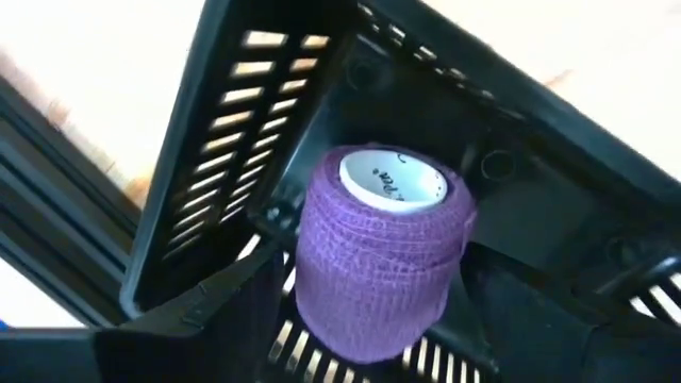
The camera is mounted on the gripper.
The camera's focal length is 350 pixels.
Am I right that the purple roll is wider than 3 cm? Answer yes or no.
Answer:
Yes
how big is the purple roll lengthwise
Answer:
6 cm
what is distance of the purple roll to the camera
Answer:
8 cm
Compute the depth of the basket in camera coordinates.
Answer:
9 cm
